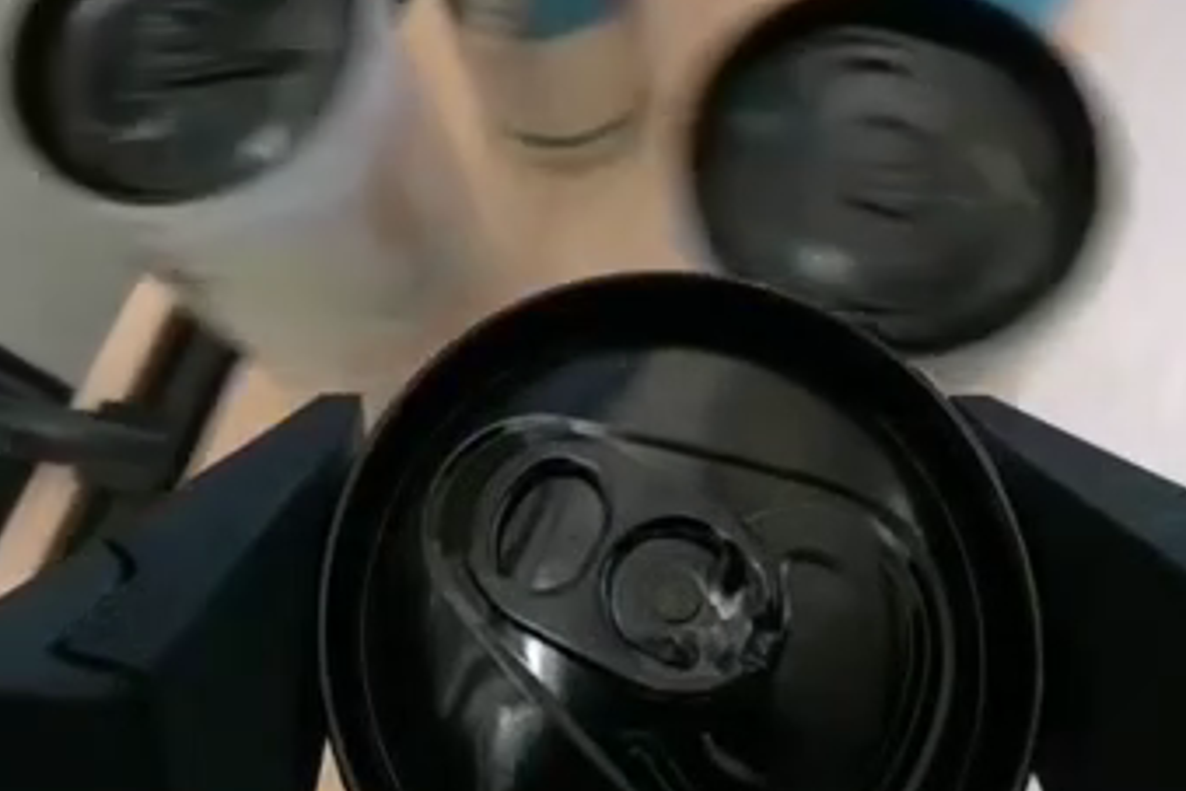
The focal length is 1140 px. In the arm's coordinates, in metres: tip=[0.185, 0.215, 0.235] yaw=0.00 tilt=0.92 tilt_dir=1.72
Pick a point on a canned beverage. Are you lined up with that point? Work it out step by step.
Canned beverage: pixel (673, 603)
Going straight down, the gripper lands at: (657, 450)
Gap right in the image: about 0.002 m
Gap up in the image: about -0.019 m
Image right, in the arm's axes = (cos(yaw), sin(yaw)) = (cos(0.00), sin(0.00)) = (1.000, 0.000)
Image up, in the arm's axes = (-sin(yaw), cos(yaw)) = (0.000, 1.000)
Move = gap right * image right + gap up * image up = 0.002 * (1.000, 0.000) + (-0.019) * (0.000, 1.000) = (0.002, -0.019) m
Target = tip + move = (0.185, 0.215) + (0.002, -0.019) = (0.187, 0.196) m
Length of the move = sqrt(0.002^2 + (-0.019)^2) = 0.019 m
Lined up (within 0.02 m)? 0.019 < 0.02, so yes
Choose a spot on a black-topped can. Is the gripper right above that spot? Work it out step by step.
Black-topped can: pixel (893, 166)
Going straight down, the gripper lands at: (657, 450)
Gap right in the image: about 0.030 m
Gap up in the image: about 0.046 m
Image right, in the arm's axes = (cos(yaw), sin(yaw)) = (cos(0.00), sin(0.00)) = (1.000, 0.000)
Image up, in the arm's axes = (-sin(yaw), cos(yaw)) = (0.000, 1.000)
Move = gap right * image right + gap up * image up = 0.030 * (1.000, 0.000) + 0.046 * (0.000, 1.000) = (0.030, 0.046) m
Target = tip + move = (0.185, 0.215) + (0.030, 0.046) = (0.215, 0.261) m
Length of the move = sqrt(0.030^2 + 0.046^2) = 0.055 m
Lined up (within 0.02 m)? 0.055 >= 0.02, so no
